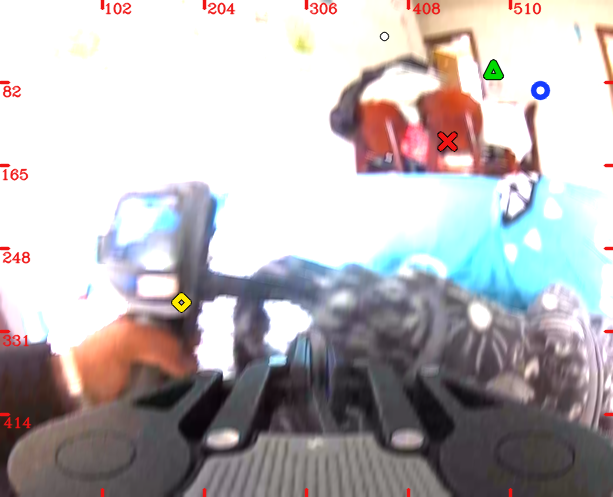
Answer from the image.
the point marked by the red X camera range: 5 feet.
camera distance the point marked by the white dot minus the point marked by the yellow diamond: 6 feet.
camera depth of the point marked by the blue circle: 9 feet.
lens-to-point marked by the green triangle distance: 10 feet.
